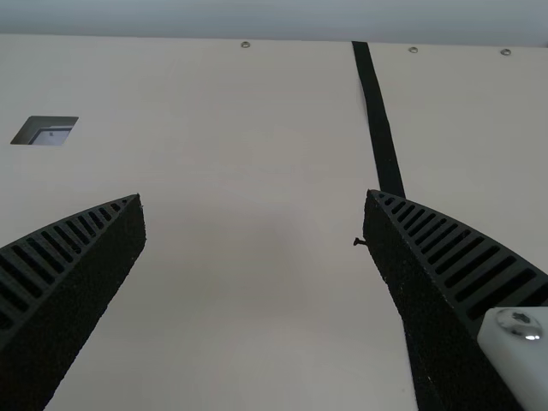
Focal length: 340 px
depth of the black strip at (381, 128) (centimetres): 41
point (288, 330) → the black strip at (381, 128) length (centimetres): 27
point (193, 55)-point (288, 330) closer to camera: point (288, 330)
